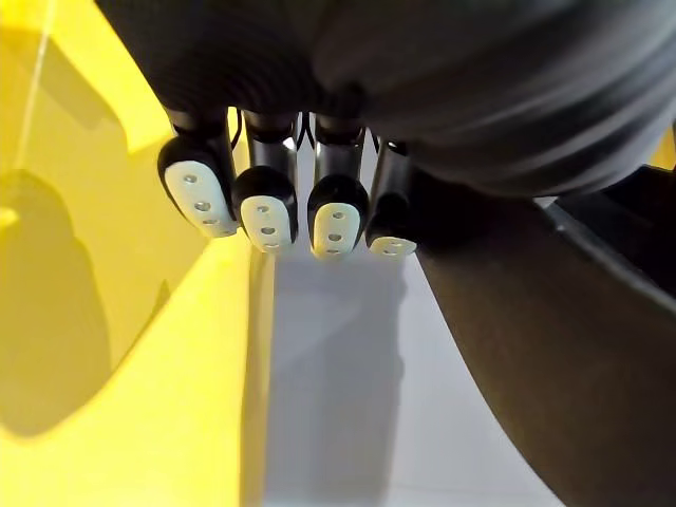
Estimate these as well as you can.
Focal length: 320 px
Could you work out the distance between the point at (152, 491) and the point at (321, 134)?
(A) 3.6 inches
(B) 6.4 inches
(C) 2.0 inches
(B)
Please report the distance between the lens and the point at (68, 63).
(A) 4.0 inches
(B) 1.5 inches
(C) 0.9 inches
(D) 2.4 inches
(A)
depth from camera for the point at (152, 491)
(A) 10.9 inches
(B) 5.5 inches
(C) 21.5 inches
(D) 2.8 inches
(B)
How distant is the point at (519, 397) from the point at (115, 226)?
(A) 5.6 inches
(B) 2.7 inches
(A)
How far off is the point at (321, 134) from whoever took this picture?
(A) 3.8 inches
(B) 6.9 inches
(A)
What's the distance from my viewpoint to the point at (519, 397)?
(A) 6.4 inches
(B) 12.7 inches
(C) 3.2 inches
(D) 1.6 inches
(C)
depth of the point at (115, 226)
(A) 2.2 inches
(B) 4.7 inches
(B)
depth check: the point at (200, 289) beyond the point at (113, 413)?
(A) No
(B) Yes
(B)
